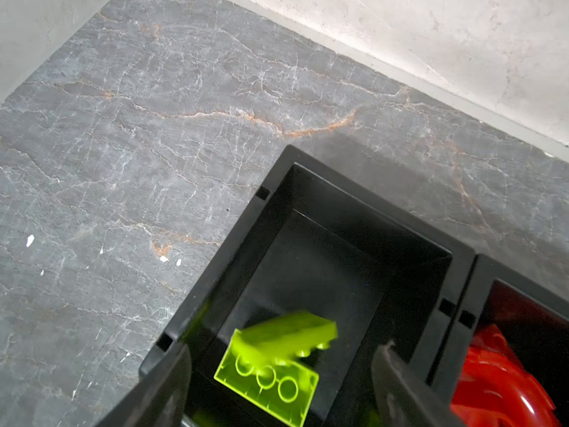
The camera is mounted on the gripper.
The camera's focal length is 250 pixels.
what is distance of point (x=256, y=420) to the camera
=> about 17.7 cm
does point (x=392, y=403) sit closer to the lens than the lime green studded plastic brick seen at (x=285, y=333) does
True or false?
=> true
What distance is point (x=336, y=30) from the camera at?
=> about 29.5 cm
Next, the distance between the lime green studded plastic brick seen at (x=285, y=333) and point (x=57, y=118).
=> about 31.7 cm
What's the straight distance from point (x=336, y=30) over to point (x=168, y=100)?
=> about 21.0 cm
I want to know how far point (x=168, y=100) is from the camera.
=> about 26.6 cm
How far is point (x=271, y=111) from where the picture was taken?
=> about 25.7 cm
